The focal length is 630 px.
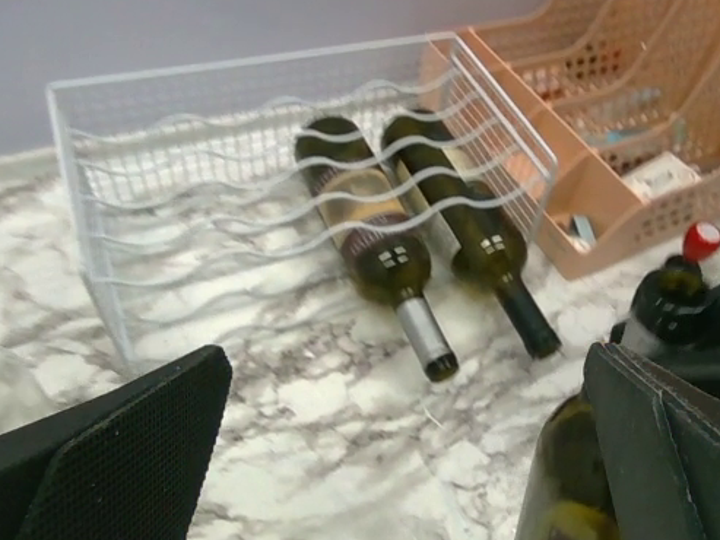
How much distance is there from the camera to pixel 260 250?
634 mm

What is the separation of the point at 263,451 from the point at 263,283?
166mm

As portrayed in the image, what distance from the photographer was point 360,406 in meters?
0.531

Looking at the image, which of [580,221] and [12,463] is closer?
[12,463]

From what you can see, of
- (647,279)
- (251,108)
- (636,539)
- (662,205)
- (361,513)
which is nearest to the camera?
(636,539)

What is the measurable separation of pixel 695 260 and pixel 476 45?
0.356m

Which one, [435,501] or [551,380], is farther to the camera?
[551,380]

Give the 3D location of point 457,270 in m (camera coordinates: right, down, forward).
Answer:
(0.091, 0.001, 0.576)

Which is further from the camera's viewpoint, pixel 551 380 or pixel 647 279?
pixel 551 380

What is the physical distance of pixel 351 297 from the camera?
601mm

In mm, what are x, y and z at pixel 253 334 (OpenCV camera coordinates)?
(-91, 57, 571)

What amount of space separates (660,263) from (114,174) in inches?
22.90

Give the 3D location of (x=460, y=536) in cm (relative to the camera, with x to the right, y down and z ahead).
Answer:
(7.6, 20.0, 46.5)

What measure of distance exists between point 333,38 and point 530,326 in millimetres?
411

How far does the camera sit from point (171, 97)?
0.709 meters

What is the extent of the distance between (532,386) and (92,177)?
0.485 m

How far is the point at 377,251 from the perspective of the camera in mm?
545

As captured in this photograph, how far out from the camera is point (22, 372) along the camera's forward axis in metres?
0.340

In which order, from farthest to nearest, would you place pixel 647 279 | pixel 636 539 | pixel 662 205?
pixel 662 205
pixel 647 279
pixel 636 539

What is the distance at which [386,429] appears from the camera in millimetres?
517

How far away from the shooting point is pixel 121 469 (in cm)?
10.3

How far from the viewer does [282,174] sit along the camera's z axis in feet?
2.302

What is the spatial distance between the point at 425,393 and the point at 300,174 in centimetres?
25.0
